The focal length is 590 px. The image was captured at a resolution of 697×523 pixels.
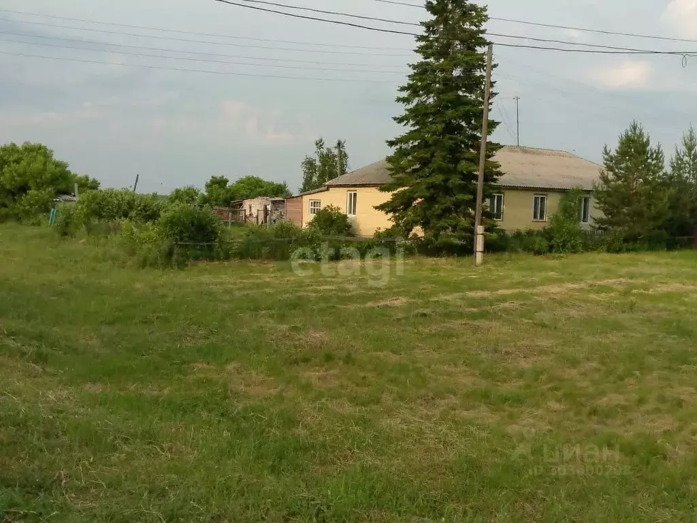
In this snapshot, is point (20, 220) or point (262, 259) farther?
point (20, 220)

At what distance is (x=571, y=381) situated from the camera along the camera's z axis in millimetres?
6512

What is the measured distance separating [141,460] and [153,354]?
3.07 metres

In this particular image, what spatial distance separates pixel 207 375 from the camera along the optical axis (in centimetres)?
627

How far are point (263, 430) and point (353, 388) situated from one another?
1.48m

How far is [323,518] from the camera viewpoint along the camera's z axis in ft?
11.4

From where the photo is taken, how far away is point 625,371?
688 cm

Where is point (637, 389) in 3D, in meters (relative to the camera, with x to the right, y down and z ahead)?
(3.08, 1.37, 6.26)

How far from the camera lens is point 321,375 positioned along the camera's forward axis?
6.50 m

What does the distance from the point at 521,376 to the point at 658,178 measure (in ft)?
68.6

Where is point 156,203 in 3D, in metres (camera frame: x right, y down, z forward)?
(-7.82, -2.35, 23.98)

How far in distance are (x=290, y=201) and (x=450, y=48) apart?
14.9m

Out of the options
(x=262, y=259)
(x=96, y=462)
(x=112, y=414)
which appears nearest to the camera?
(x=96, y=462)

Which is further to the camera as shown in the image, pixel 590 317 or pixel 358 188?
pixel 358 188

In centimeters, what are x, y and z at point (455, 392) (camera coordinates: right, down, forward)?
(110, 135, 605)

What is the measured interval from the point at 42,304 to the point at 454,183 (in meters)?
13.7

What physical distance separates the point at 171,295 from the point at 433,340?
214 inches

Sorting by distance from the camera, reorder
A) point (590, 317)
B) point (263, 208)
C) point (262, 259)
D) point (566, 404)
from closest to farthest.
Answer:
point (566, 404)
point (590, 317)
point (262, 259)
point (263, 208)

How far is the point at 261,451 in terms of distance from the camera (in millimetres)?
4285

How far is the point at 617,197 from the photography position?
2422 cm

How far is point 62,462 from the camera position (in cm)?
394

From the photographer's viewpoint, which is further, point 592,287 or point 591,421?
point 592,287

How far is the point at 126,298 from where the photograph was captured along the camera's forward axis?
10469 mm
